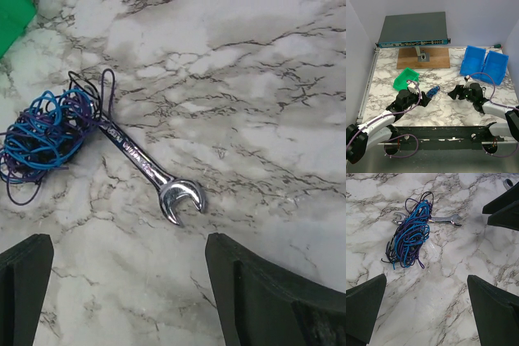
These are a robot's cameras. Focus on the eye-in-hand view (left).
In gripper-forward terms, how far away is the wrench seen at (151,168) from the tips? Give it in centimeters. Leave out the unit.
7.5

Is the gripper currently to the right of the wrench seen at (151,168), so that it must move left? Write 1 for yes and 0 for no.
0

